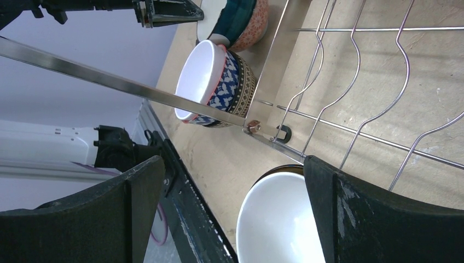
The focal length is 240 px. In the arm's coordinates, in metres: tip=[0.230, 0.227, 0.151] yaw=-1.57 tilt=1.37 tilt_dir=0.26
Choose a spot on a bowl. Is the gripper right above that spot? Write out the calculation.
Bowl: at (277, 236)
Where the gripper would land: (347, 181)
Error right in the picture ≈ -0.060 m
Error up in the picture ≈ -0.051 m
Picture right, in the arm's axes = (cos(yaw), sin(yaw)) = (cos(-1.57), sin(-1.57)) = (0.001, -1.000)
Picture up, in the arm's axes = (-sin(yaw), cos(yaw)) = (1.000, 0.001)
Move = error right · picture right + error up · picture up = -0.060 · (0.001, -1.000) + (-0.051) · (1.000, 0.001) = (-0.051, 0.060) m
Goal = tip + move = (0.230, 0.227) + (-0.051, 0.060) = (0.179, 0.287) m
Length of the move = √((-0.051)² + 0.060²) = 0.079 m
Lined up (within 0.02 m)? 0.079 ≥ 0.02, so no
